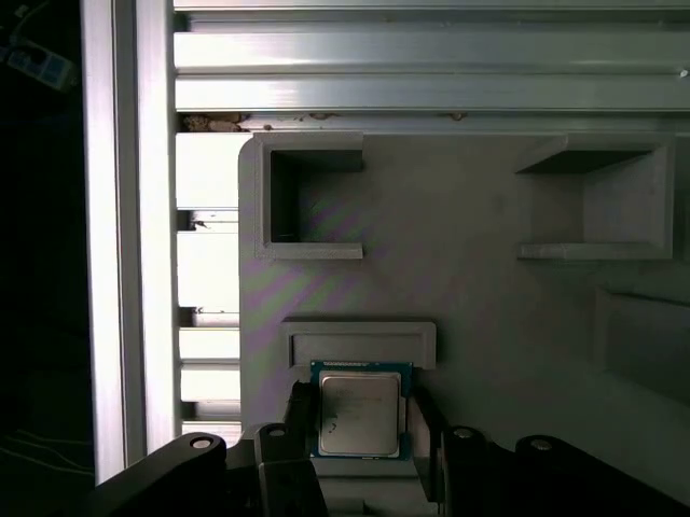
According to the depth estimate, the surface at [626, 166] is 13.9 centimetres from the camera.
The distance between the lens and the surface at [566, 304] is 16.7 centimetres.
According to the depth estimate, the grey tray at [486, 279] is 16.7 centimetres from the camera.
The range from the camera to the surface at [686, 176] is 16.4 centimetres.
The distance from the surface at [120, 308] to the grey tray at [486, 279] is 14.9 centimetres.
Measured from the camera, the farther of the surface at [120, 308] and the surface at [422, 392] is the surface at [120, 308].
